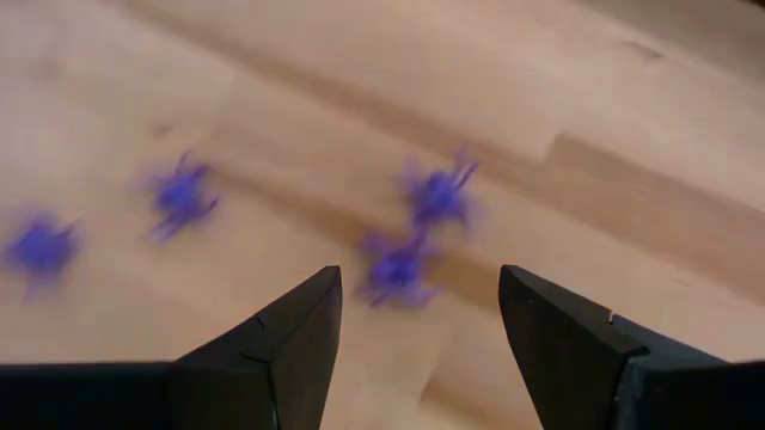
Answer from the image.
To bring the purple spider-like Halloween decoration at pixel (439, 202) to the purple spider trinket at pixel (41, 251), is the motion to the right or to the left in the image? left
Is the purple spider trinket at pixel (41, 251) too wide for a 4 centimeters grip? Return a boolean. false
